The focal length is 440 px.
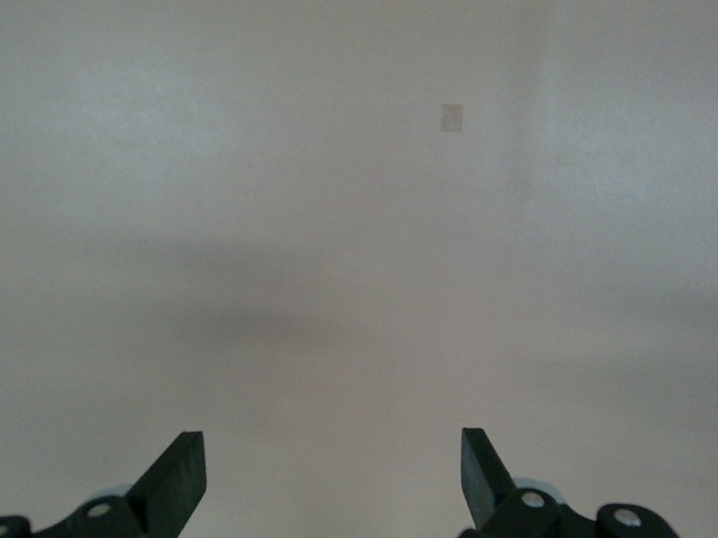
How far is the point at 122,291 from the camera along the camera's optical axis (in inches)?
21.39

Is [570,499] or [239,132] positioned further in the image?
[570,499]

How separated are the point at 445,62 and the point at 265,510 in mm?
599

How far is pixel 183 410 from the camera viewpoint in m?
0.563

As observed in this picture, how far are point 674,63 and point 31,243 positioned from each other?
770 millimetres

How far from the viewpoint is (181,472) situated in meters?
0.130

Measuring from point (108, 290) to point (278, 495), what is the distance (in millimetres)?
345

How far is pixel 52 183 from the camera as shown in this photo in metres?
0.528

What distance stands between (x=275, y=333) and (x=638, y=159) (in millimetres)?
458

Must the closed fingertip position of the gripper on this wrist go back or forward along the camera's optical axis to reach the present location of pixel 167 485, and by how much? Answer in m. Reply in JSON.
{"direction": "back", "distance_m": 0.043}

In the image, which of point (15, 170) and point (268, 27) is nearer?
point (268, 27)

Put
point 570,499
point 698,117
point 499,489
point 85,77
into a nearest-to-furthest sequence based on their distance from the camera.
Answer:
point 499,489 < point 698,117 < point 85,77 < point 570,499

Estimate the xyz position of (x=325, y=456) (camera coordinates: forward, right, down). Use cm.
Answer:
(55.7, -4.7, 23.5)

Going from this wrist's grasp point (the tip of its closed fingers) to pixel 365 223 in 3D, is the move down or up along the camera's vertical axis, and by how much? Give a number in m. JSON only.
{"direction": "up", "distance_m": 0.120}

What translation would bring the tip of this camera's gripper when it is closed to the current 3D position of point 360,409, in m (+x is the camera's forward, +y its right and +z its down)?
(0.378, 0.008, 0.108)

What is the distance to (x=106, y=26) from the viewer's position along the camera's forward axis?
0.493m

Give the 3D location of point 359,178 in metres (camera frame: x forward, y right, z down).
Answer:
(0.497, -0.003, -0.109)

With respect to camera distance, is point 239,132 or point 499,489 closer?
point 499,489

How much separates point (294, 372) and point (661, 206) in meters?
0.463

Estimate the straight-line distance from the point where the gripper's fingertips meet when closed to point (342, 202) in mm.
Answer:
369

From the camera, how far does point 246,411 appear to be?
0.556 metres

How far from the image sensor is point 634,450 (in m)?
0.522

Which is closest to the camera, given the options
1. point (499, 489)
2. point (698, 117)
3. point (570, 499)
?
point (499, 489)

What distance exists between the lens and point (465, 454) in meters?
0.145

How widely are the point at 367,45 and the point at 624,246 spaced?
0.362 metres

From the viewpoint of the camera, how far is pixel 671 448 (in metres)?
0.518

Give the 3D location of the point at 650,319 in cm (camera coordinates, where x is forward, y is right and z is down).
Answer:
(49.5, 33.1, 5.3)
